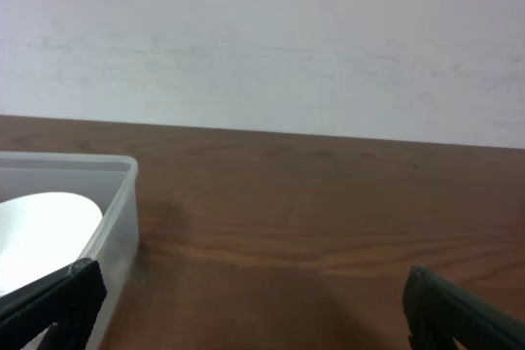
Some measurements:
How far must I translate sideways so my jaws align with the white bowl @ (23, 238) (metres)? Count left as positive.
0.200
Is the container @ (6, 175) inside 0.22 metres of the manipulator's finger tips? Answer yes or no.
No.
Along the approach vector, what's the offset from the TCP to the white bowl @ (23, 238) (metres)?
0.154
